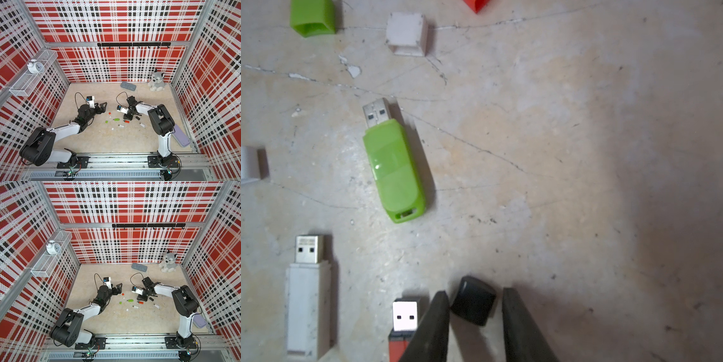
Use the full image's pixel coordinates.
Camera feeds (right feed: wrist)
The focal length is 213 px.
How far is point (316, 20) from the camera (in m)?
0.106
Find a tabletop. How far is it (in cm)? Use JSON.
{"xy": [595, 165], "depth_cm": 9.9}
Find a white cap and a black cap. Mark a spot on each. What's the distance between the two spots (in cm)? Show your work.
White cap: pixel (406, 33), depth ≈ 10.2 cm
Black cap: pixel (473, 304), depth ≈ 9.5 cm
Offset across the image ≈ 12.2 cm
Depth offset = 10.2 - 9.5 = 0.7 cm
Distance = sqrt(offset across the image^2 + depth offset^2) = sqrt(12.2^2 + 0.7^2) = 12.2 cm
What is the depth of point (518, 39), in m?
0.104
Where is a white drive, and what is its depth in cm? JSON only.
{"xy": [308, 296], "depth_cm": 10.0}
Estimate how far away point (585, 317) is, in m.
0.096
